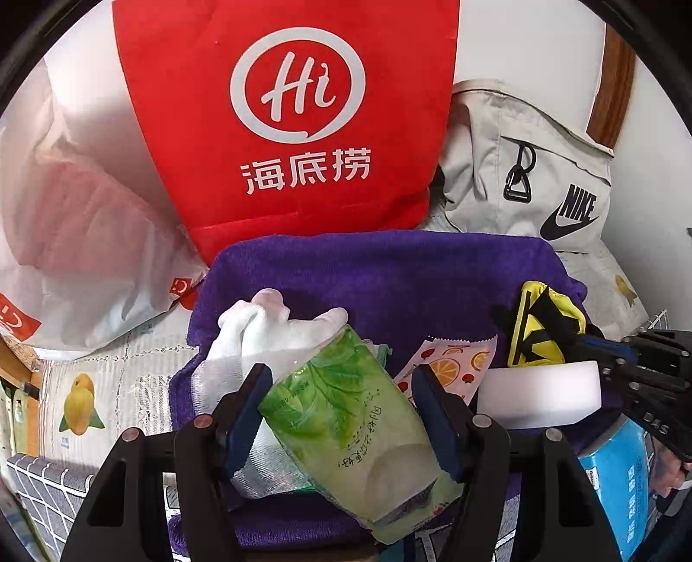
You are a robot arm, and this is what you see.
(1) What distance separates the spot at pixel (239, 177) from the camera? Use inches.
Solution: 6.7 in
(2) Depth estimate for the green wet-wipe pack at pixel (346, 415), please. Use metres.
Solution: 0.095 m
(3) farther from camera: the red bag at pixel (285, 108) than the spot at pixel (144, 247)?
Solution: no
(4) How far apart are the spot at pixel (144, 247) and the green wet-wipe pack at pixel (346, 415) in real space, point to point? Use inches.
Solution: 8.1 in
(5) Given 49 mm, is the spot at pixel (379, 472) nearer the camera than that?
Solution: no
